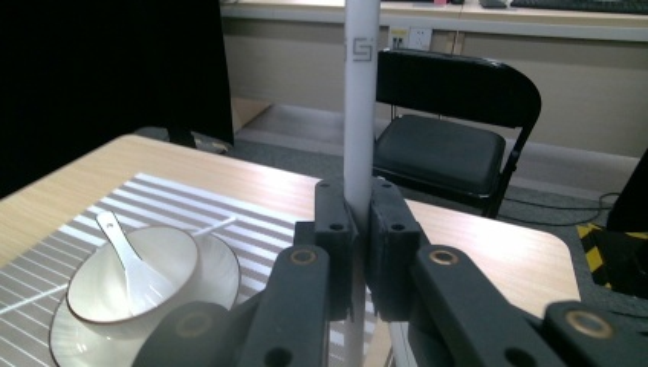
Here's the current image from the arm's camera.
1. So how far away from us is the upright white chopstick @ (361, 115) in this picture?
A: 0.15m B: 0.05m C: 0.08m
C: 0.08m
2. Give the depth of the surface at (621, 292) relative to the camera.
A: 1.07m B: 2.30m
A: 1.07m
3. In this picture, how far from the camera is the surface at (113, 269)?
A: 0.09m B: 0.67m C: 0.18m D: 0.35m
D: 0.35m
